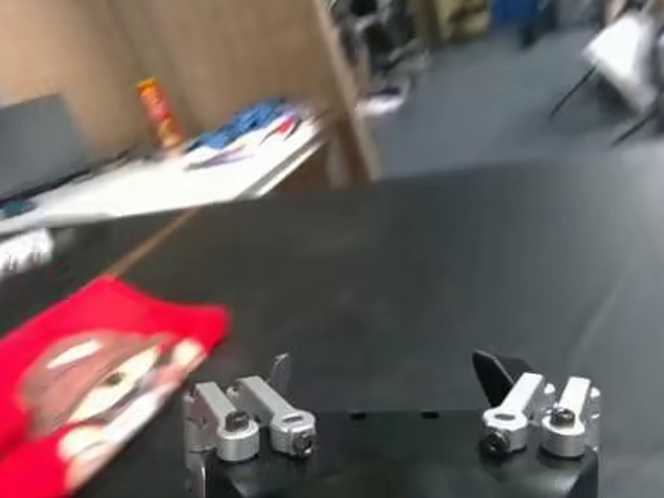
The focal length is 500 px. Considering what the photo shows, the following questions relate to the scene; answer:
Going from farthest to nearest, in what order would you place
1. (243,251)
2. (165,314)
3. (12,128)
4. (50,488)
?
(12,128) > (243,251) > (165,314) > (50,488)

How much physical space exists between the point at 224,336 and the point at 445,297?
0.212 metres

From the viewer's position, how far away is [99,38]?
6.353ft

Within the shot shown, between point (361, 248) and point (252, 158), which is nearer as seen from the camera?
point (361, 248)

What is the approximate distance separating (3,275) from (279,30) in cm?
102.3

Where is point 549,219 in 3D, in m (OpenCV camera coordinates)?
(0.227, -0.031, 0.503)

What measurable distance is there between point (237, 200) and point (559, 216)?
0.550 meters

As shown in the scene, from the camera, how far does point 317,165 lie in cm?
135.9

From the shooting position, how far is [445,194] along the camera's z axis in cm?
64.1

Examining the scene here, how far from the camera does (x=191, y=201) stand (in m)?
0.990

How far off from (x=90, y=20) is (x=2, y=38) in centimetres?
30.3

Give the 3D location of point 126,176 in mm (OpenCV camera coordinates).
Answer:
(-573, -204, 1415)

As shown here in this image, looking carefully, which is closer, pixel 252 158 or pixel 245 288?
pixel 245 288

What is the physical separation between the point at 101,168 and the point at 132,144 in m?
0.414

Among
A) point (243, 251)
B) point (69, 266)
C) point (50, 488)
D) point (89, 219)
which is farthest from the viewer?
point (89, 219)

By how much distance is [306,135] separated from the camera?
126.8 centimetres

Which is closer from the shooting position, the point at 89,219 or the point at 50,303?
the point at 50,303

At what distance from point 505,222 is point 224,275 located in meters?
0.339

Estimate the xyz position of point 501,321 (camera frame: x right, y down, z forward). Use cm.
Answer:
(13.4, 5.7, 38.3)

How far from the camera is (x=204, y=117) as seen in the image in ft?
5.413

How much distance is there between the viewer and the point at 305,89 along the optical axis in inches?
61.71

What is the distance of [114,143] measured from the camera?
2.015 m

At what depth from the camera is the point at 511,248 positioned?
475 mm
